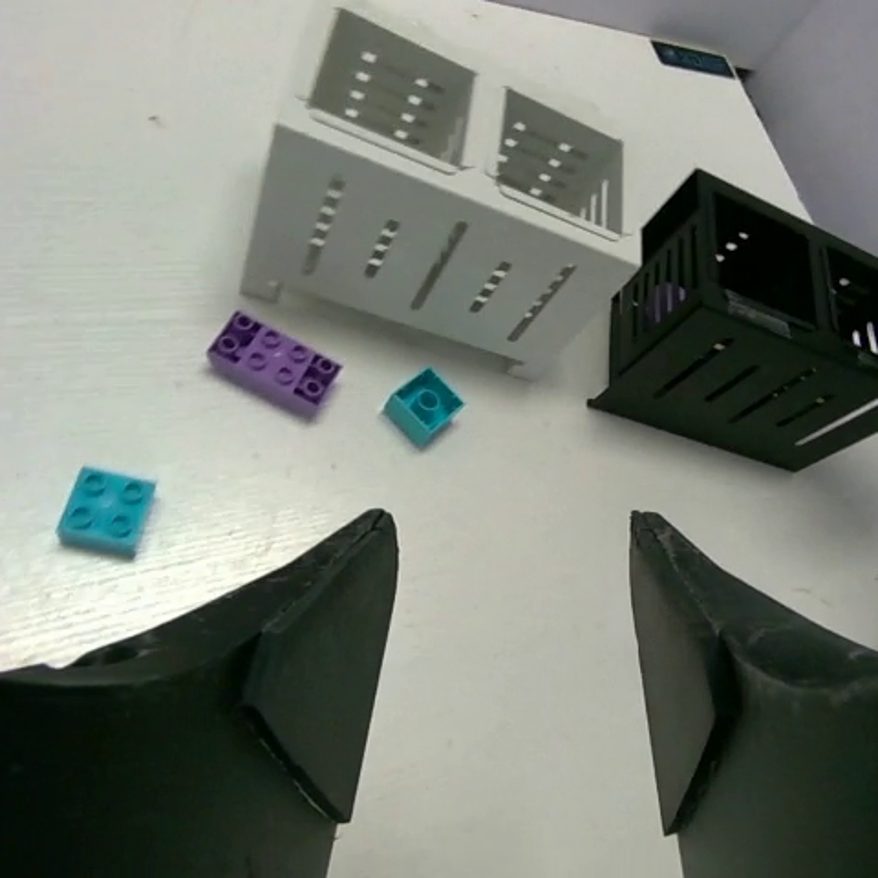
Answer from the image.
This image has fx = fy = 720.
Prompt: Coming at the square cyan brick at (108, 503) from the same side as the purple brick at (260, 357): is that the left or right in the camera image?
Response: right

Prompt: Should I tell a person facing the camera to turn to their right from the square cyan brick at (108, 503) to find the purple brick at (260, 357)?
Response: no

